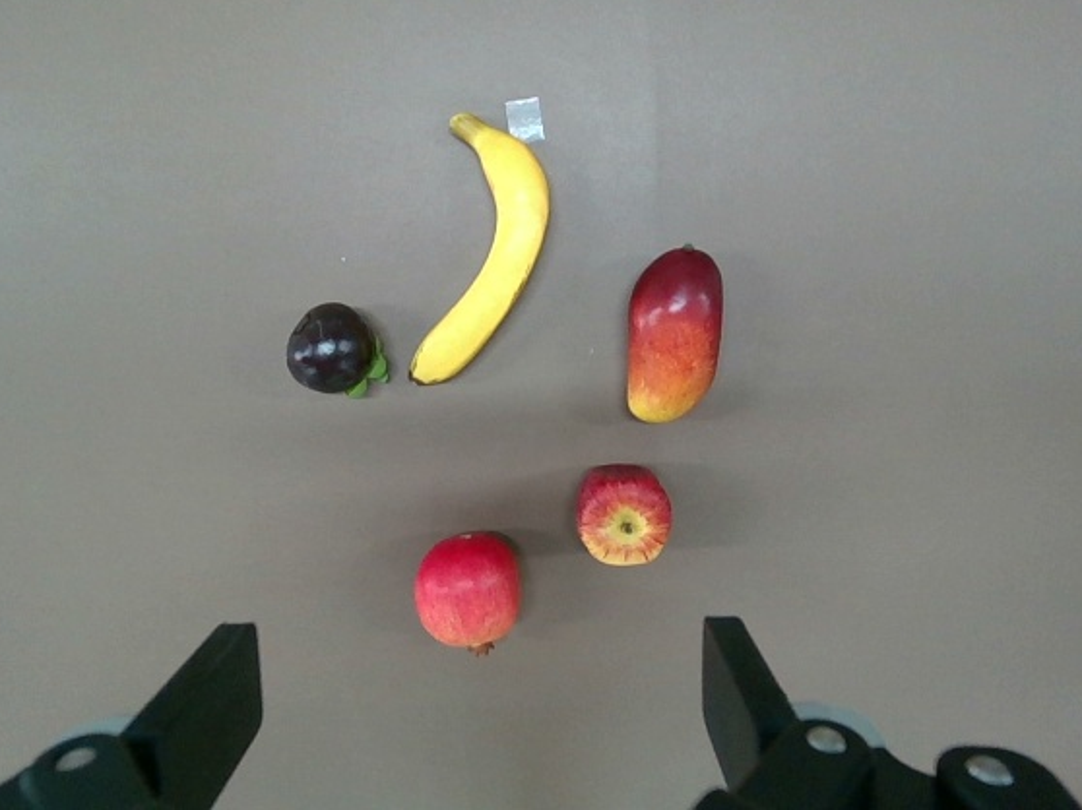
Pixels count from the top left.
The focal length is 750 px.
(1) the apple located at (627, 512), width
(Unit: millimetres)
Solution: 65 mm.
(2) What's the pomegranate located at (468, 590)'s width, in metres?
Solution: 0.075 m.
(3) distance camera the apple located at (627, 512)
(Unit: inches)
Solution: 20.1 in.
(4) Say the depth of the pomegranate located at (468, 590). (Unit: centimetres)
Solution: 51.4 cm.
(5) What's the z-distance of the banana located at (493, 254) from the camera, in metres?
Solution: 0.513 m.
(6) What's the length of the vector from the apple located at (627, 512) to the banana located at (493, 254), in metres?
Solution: 0.198 m.
